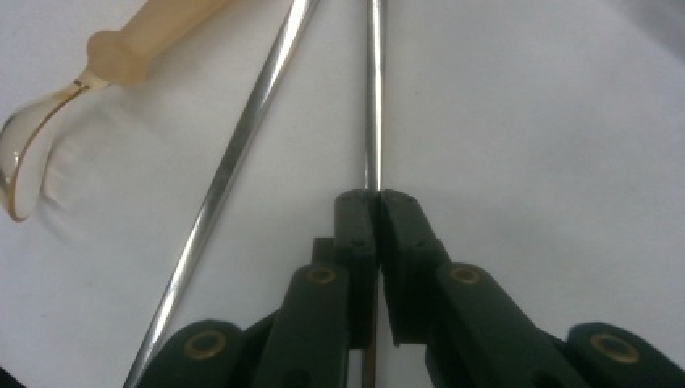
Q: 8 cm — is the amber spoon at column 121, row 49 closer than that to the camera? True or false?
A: false
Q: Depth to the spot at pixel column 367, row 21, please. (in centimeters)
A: 11.4 cm or so.
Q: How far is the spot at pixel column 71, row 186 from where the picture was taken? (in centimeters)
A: Roughly 11.4 cm from the viewpoint.
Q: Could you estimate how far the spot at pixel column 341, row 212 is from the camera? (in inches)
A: I'd say 3.4 in.
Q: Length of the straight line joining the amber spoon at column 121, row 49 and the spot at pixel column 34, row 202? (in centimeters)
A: It comes to 5.9 cm.
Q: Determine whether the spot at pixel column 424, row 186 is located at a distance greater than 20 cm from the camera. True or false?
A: false
